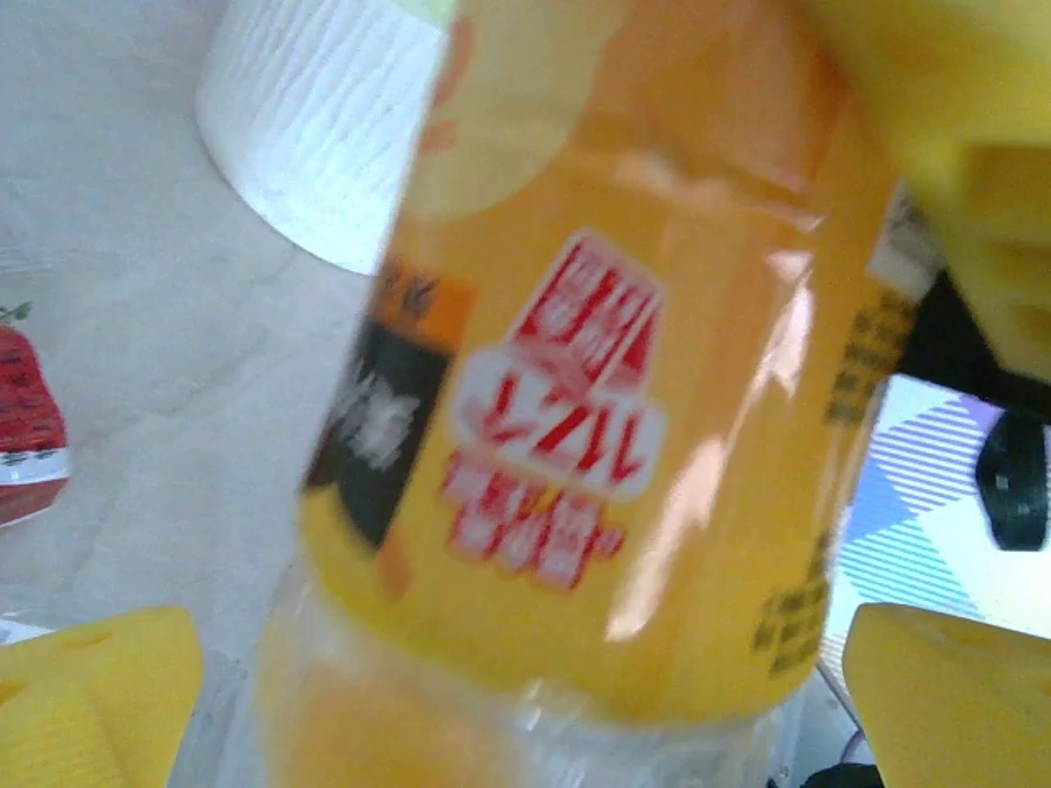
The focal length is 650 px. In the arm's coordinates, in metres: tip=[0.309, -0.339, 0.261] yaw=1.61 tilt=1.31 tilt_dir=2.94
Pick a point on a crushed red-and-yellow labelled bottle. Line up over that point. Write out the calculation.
Crushed red-and-yellow labelled bottle: at (611, 192)
Where the gripper would land: below the image
Gap right in the image ~ -0.035 m
Gap up in the image ~ 0.015 m
Image right, in the arm's axes = (cos(yaw), sin(yaw)) = (cos(1.61), sin(1.61)) = (-0.039, 0.999)
Image up, in the arm's axes = (-sin(yaw), cos(yaw)) = (-0.999, -0.039)
Move = gap right * image right + gap up * image up = -0.035 * (-0.039, 0.999) + 0.015 * (-0.999, -0.039) = (-0.014, -0.036) m
New position = tip + move = (0.309, -0.339) + (-0.014, -0.036) = (0.295, -0.375) m
Distance to move = sqrt((-0.014)**2 + (-0.036)**2) = 0.039 m
Lined up before moving (within 0.02 m)? 0.039 >= 0.02, so no
